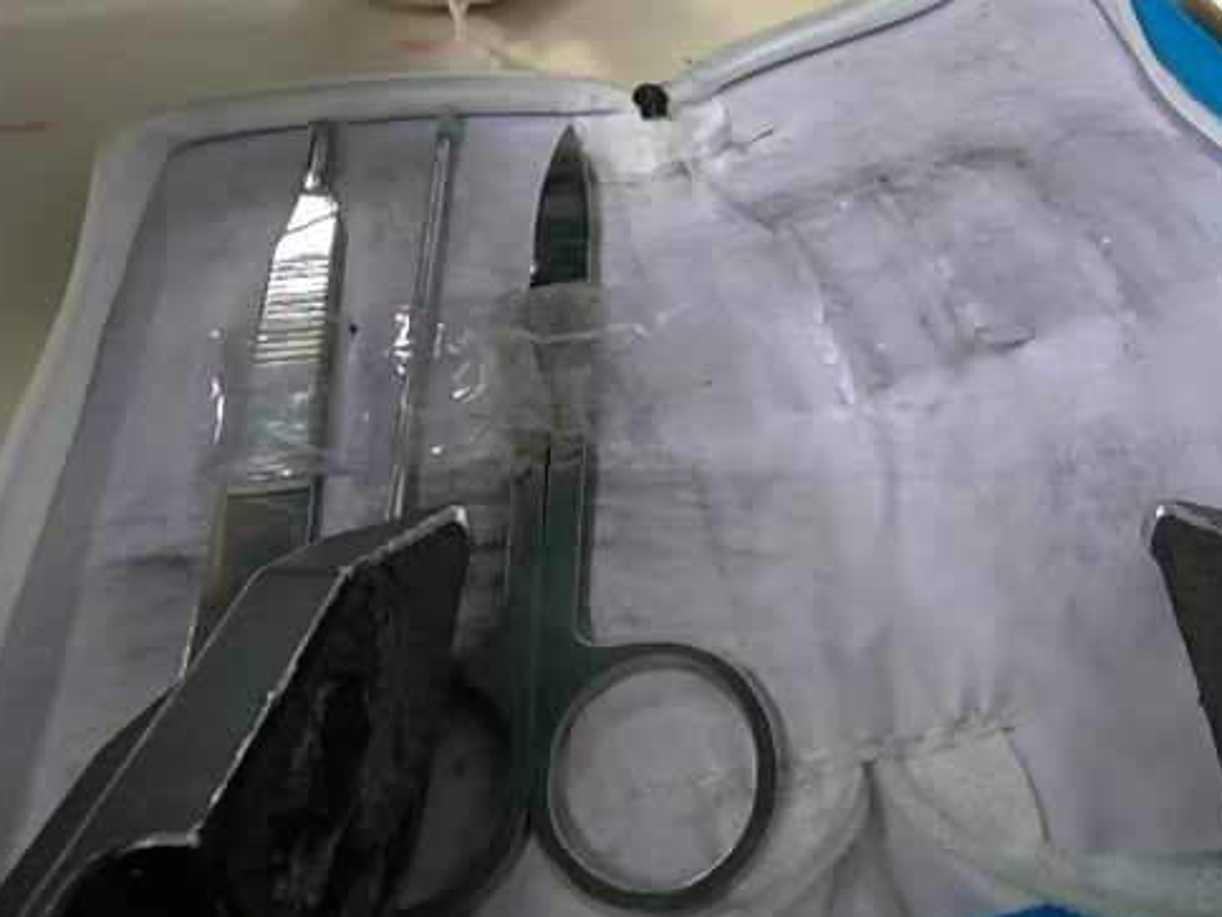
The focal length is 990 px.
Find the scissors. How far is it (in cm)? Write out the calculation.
Pixel: (541, 673)
Opposite edges: (466, 680), (779, 760)
Size in the image = sqrt((779 - 466)^2 + (760 - 680)^2) = 323 px
Actual size ≈ 3.3 cm
Depth = focal length * actual size / size in the image = 990 * 3.3 / 323 = 10.1 cm
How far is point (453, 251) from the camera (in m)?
0.140
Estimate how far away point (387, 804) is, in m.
0.074
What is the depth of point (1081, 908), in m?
0.081
